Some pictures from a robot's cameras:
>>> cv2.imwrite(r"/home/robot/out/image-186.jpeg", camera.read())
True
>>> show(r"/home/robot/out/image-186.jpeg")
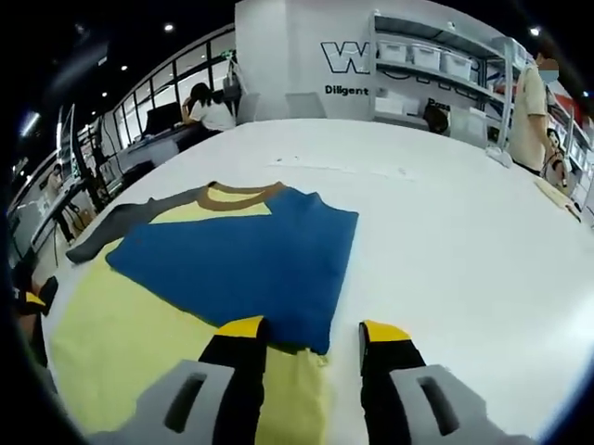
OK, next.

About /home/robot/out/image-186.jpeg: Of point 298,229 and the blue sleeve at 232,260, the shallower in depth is the blue sleeve at 232,260.
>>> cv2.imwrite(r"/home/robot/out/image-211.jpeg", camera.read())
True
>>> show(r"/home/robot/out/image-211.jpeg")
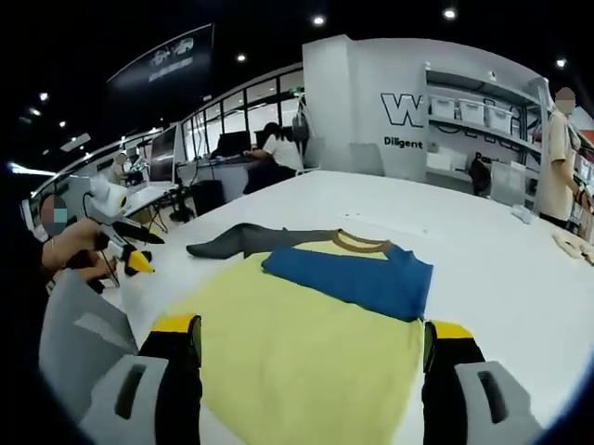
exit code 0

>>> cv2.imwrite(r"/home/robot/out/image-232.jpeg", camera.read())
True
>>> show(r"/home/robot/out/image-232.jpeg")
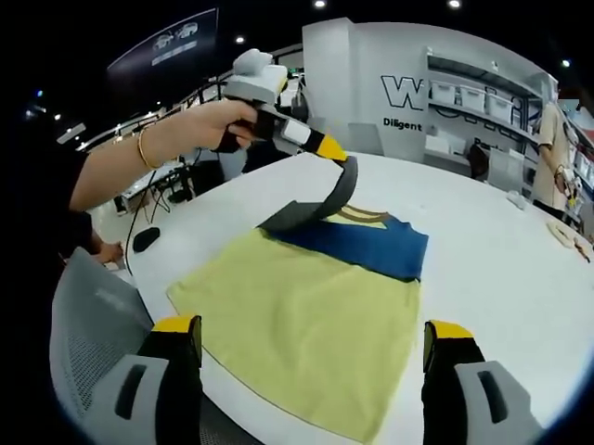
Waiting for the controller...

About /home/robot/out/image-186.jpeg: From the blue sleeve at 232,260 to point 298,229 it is 70 mm.
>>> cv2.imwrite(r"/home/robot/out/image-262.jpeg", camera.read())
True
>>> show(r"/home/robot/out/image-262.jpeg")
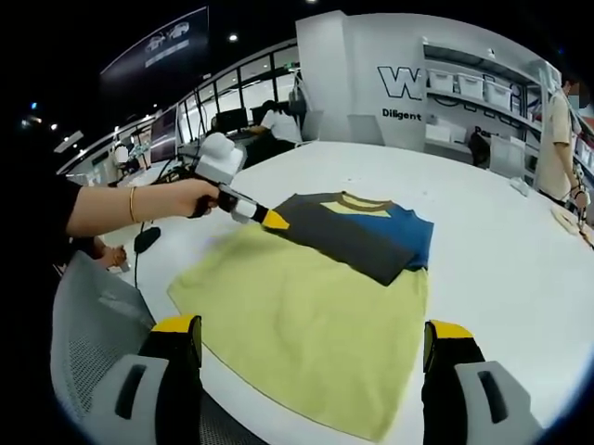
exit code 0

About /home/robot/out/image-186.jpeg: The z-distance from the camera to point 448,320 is 108 mm.
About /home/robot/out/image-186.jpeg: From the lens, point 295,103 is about 1527 mm away.
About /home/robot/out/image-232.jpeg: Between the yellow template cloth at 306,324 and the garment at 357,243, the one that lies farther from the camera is the garment.
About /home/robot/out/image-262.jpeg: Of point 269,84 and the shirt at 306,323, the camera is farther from point 269,84.
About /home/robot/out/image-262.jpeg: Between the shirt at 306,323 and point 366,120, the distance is 2185 mm.
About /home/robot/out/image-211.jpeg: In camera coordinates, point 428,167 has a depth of 1622 mm.
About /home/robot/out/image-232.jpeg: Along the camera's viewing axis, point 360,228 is 399 mm out.
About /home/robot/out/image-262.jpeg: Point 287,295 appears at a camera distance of 258 mm.
